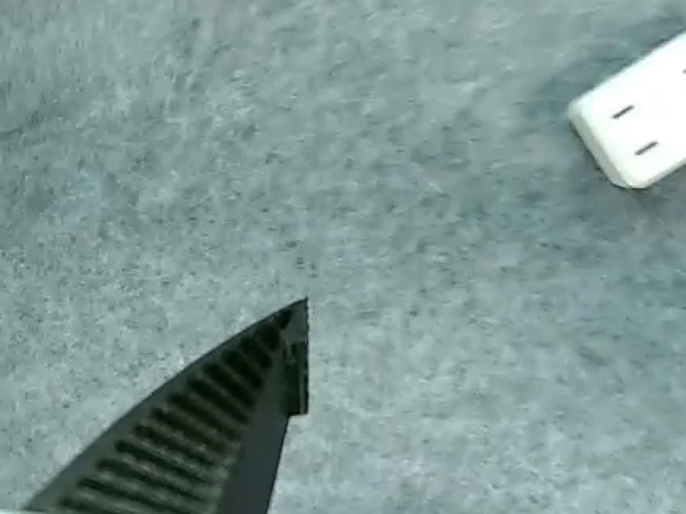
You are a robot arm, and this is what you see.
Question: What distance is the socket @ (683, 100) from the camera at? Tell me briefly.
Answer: Approximately 19.0cm.

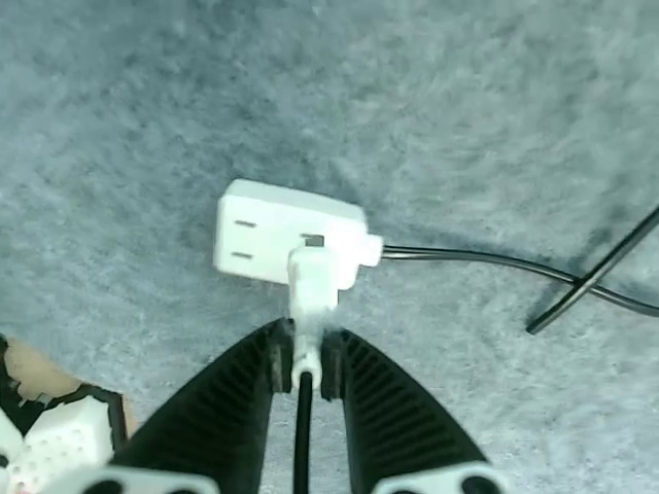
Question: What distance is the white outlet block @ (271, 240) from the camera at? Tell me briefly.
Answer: Approximately 15.3cm.

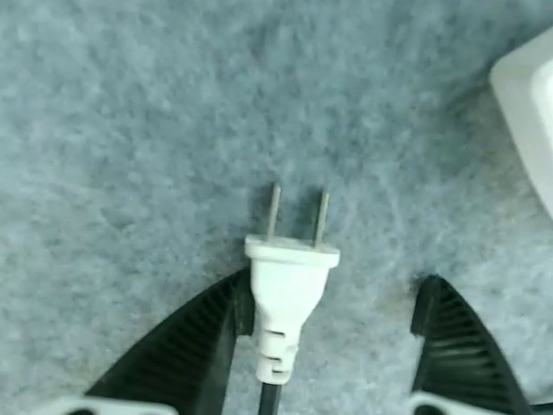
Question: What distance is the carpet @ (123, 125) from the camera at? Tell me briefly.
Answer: Approximately 9.3cm.

